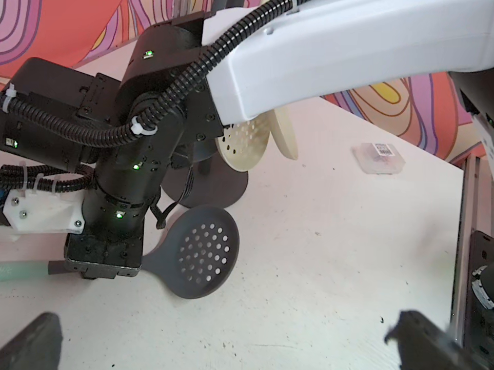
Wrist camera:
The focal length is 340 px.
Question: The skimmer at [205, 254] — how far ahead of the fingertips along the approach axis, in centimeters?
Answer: 24.1 cm

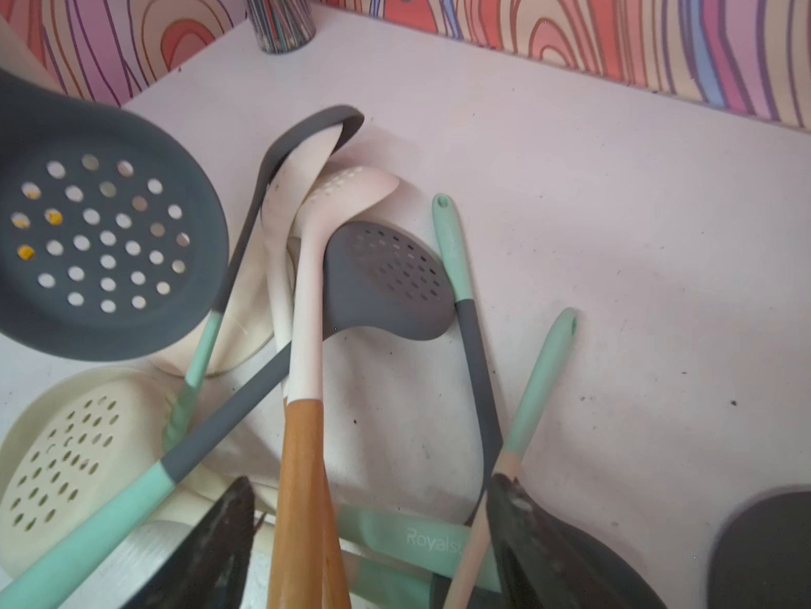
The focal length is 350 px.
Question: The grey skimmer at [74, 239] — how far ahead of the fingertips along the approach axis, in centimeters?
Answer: 9.1 cm

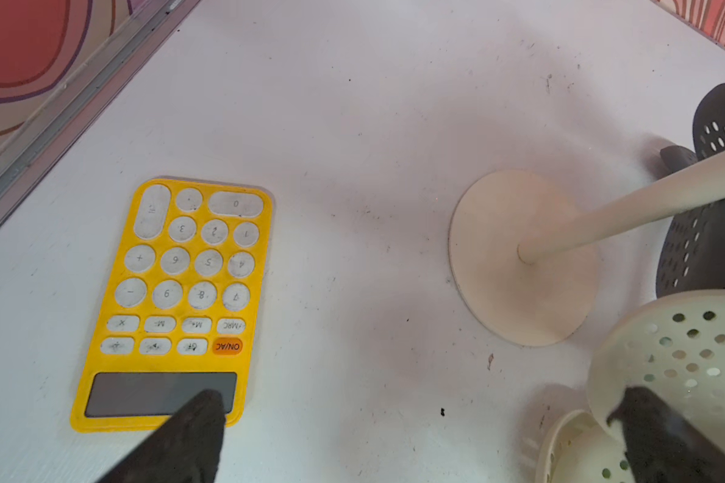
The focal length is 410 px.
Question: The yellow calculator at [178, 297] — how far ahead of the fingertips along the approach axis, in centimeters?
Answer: 13.1 cm

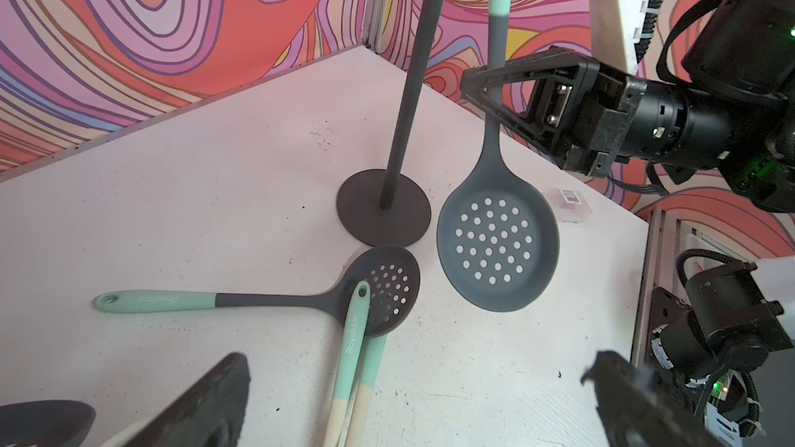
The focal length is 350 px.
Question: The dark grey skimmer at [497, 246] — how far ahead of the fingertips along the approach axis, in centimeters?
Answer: 17.2 cm

